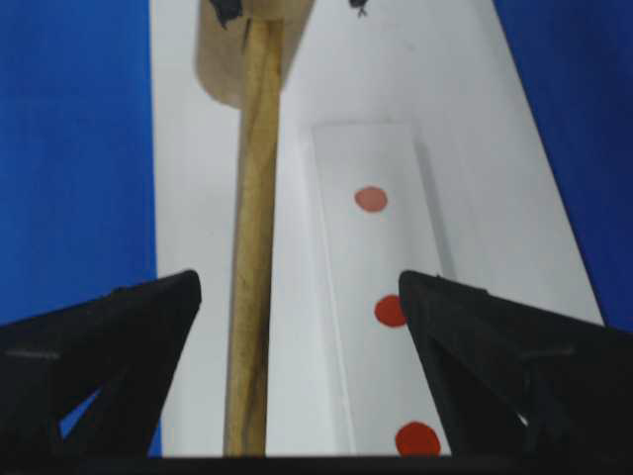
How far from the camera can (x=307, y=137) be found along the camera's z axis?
370 mm

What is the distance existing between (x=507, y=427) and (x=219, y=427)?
0.655 feet

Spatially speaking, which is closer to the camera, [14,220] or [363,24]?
[14,220]

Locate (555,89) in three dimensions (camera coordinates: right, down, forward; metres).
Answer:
(0.151, -0.098, 0.401)

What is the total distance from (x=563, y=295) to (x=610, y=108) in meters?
0.14

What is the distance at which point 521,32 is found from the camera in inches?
16.55

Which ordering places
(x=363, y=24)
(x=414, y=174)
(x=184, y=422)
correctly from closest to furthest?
1. (x=184, y=422)
2. (x=414, y=174)
3. (x=363, y=24)

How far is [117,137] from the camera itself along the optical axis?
36.6cm

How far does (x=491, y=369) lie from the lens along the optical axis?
0.10 meters

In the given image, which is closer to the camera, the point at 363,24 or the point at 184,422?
the point at 184,422

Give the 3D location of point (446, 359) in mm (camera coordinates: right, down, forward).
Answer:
(28, 23, 133)

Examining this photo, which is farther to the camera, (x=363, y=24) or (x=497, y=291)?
(x=363, y=24)

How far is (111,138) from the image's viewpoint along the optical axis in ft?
1.20

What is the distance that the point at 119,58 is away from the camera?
15.41 inches

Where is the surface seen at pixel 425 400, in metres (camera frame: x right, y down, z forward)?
(0.051, 0.069, 0.290)

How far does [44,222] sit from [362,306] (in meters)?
0.17

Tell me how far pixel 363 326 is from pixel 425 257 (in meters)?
0.05

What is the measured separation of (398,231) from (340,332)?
6.3 centimetres

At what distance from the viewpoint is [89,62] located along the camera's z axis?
38.9 cm

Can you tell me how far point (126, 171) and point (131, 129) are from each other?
0.03 meters

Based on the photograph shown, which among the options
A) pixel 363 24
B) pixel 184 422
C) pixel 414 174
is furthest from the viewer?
pixel 363 24

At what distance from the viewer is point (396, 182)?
341 millimetres

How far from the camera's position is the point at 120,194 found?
349 mm
